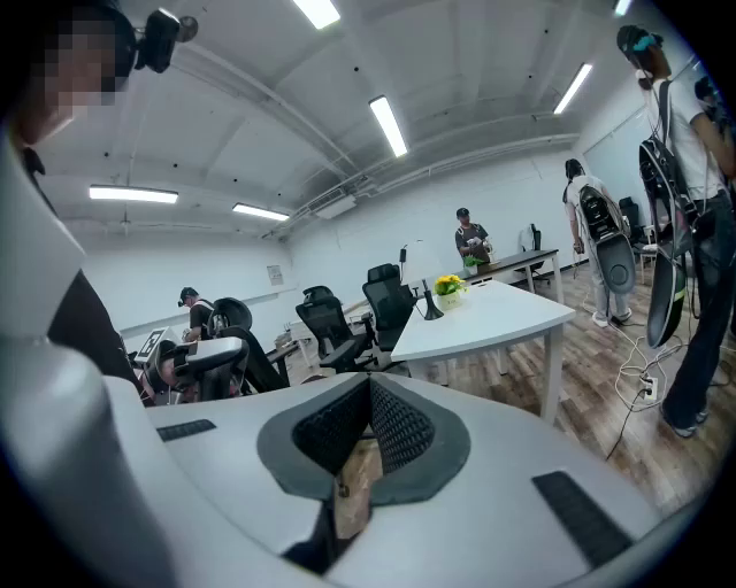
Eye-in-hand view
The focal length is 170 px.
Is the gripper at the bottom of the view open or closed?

Partly open

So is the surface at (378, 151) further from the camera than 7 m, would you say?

No.

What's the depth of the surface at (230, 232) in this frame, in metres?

The distance from the camera to the surface at (230, 232) is 3.65 m.

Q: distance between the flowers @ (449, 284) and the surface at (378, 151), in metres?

The estimated distance from the surface at (378, 151) to the flowers @ (449, 284) is 3.71 m.

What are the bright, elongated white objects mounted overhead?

Ceiling lights

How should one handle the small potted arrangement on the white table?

Lift it gently by its container and keep it upright, so that the blooms are not crushed.

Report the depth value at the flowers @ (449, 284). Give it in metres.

From the viewpoint of this photo, the flowers @ (449, 284) is 0.88 m away.

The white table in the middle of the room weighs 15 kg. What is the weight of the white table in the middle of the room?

The white table weighs 15 kg.

